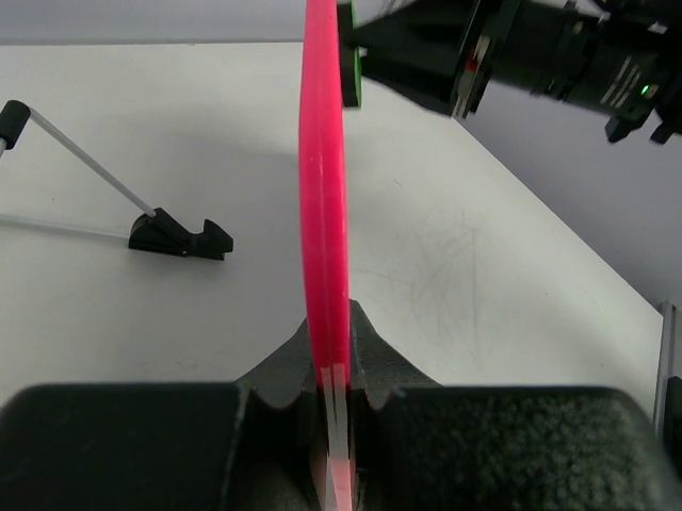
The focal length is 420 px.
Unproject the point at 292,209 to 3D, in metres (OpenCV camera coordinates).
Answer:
(-0.051, -0.053, 0.416)

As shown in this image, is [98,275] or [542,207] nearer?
[98,275]

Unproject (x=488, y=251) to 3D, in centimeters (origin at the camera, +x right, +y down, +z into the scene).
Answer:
(18.8, -1.4, 54.2)

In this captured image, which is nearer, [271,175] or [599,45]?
[599,45]

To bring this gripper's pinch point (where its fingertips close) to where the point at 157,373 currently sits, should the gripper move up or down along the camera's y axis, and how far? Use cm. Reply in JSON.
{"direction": "down", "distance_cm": 5.4}

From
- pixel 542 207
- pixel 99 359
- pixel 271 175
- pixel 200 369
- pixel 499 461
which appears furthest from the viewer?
pixel 542 207

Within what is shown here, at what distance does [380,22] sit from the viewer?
0.953 ft

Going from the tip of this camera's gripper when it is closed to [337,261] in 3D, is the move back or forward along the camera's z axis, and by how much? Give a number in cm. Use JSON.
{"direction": "back", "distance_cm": 8.1}

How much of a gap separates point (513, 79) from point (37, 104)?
15.02 inches

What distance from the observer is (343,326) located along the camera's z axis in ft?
0.246

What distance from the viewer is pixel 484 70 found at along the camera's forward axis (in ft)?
0.908

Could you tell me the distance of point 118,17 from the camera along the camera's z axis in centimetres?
44.6

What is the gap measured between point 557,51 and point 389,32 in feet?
0.369

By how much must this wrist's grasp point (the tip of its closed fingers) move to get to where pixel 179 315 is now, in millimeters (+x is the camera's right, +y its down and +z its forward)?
(-115, 21, 147)

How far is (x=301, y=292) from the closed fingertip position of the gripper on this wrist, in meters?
0.212

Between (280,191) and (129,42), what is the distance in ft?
0.868

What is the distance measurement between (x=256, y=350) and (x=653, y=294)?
0.733 metres

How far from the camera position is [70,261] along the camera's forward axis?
0.283m

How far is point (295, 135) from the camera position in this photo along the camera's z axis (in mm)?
496

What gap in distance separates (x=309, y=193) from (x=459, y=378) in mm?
359

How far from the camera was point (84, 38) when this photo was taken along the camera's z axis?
17.19 inches

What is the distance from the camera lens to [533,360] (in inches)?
17.82

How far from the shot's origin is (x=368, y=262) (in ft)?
1.383

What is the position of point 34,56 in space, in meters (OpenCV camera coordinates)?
(-0.283, -0.188, 0.378)

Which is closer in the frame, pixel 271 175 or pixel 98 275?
pixel 98 275

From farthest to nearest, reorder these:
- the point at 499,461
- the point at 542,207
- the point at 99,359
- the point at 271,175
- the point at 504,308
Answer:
the point at 542,207
the point at 504,308
the point at 271,175
the point at 99,359
the point at 499,461

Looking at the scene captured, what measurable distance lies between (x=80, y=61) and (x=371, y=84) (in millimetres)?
423
